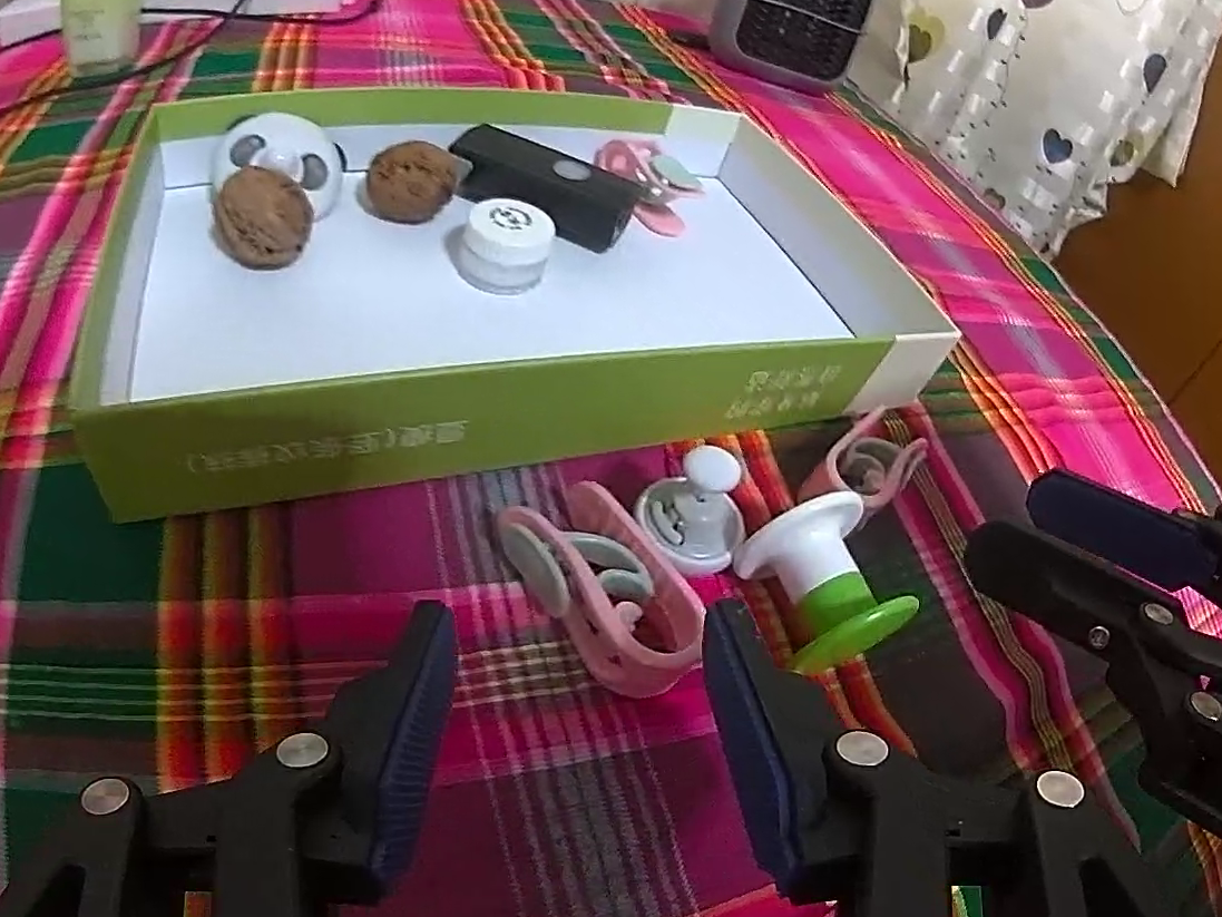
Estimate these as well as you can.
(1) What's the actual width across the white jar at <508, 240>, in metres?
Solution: approximately 0.026 metres
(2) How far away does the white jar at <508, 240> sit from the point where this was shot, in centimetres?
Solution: approximately 19.1 centimetres
